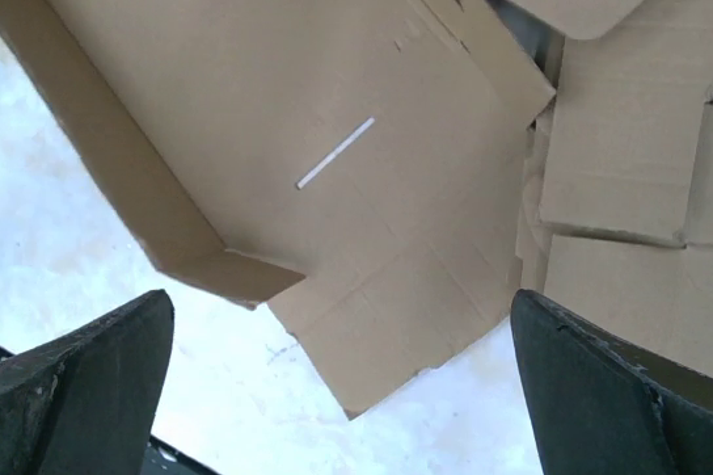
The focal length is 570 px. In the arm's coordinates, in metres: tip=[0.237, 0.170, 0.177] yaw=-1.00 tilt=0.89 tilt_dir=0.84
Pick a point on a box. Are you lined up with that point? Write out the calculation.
Box: at (250, 41)
Spot straight below the gripper: (440, 254)
Offset right in the picture ≈ -0.112 m
Offset up in the picture ≈ 0.122 m
Picture right, in the arm's axes = (cos(yaw), sin(yaw)) = (cos(-1.00), sin(-1.00)) = (0.540, -0.841)
Picture up, in the arm's axes = (-sin(yaw), cos(yaw)) = (0.841, 0.540)
Move = offset right * picture right + offset up * picture up = -0.112 * (0.540, -0.841) + 0.122 * (0.841, 0.540) = (0.042, 0.160) m
Goal = tip + move = (0.237, 0.170) + (0.042, 0.160) = (0.279, 0.330) m
Distance to move = sqrt(0.042^2 + 0.160^2) = 0.165 m
Lined up (within 0.02 m)? 0.165 >= 0.02, so no
